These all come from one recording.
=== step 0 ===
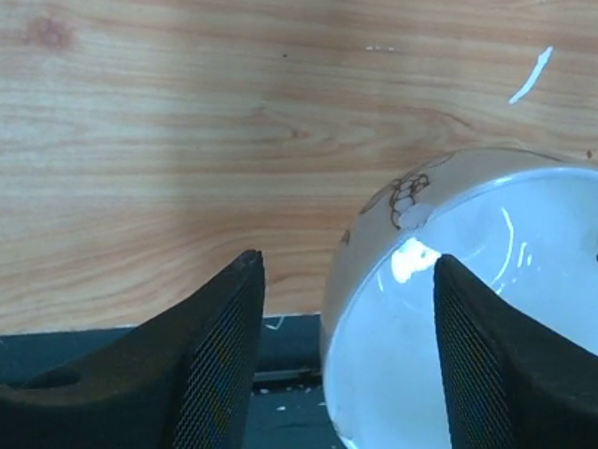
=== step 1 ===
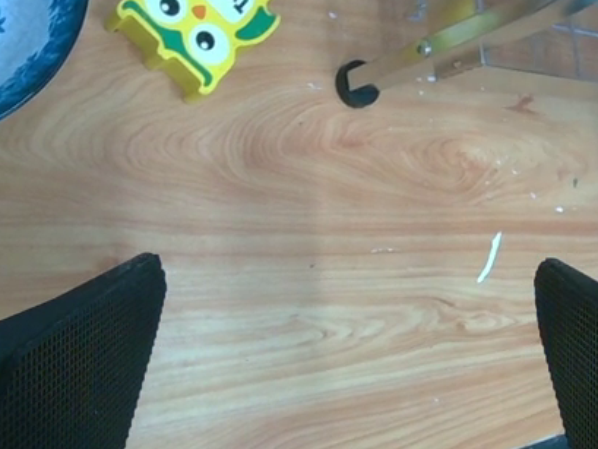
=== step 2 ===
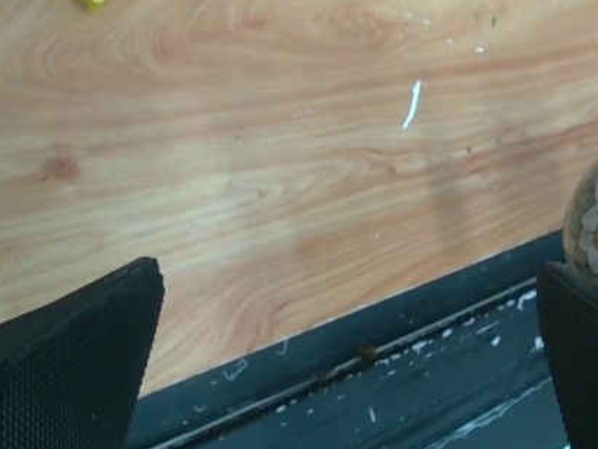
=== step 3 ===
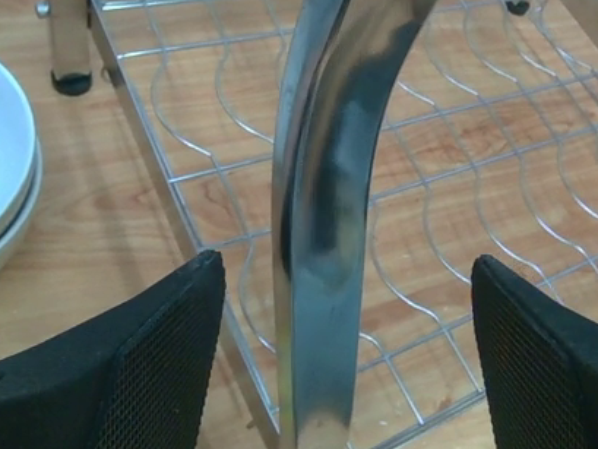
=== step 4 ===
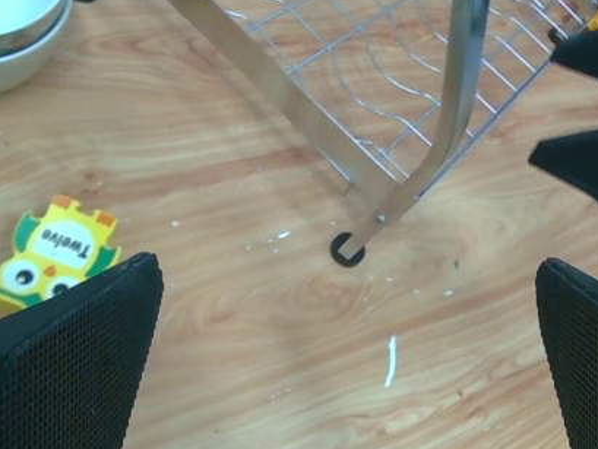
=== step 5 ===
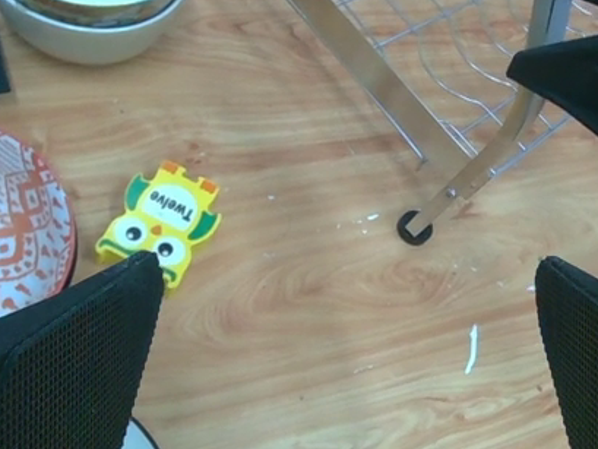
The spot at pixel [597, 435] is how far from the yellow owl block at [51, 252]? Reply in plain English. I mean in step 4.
It comes to 298 mm.
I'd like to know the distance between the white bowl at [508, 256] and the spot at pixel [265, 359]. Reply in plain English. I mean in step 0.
Just about 121 mm.
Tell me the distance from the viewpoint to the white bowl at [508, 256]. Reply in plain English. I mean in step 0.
The depth is 223 mm.
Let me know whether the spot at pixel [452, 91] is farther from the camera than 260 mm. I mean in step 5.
Yes.
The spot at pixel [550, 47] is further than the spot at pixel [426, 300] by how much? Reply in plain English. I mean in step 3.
Just about 145 mm.
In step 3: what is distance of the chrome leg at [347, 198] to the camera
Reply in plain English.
Close to 127 mm.
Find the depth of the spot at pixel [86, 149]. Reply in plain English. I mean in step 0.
I'd estimate 247 mm.
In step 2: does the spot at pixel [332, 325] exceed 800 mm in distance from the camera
No.
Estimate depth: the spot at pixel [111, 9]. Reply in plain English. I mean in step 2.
The spot at pixel [111, 9] sits about 308 mm away.
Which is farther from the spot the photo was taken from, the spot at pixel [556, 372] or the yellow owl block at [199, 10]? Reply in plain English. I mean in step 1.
The yellow owl block at [199, 10], it's more distant.
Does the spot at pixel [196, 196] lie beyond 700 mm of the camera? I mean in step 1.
No.
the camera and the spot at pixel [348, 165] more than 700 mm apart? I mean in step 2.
No.
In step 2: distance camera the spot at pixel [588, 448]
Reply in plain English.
It's roughly 113 mm from the lens.
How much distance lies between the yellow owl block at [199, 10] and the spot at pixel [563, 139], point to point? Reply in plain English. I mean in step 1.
Best guess: 257 mm.
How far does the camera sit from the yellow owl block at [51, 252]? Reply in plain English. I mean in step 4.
Roughly 345 mm from the viewpoint.
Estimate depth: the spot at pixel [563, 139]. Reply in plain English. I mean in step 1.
It's roughly 396 mm from the lens.
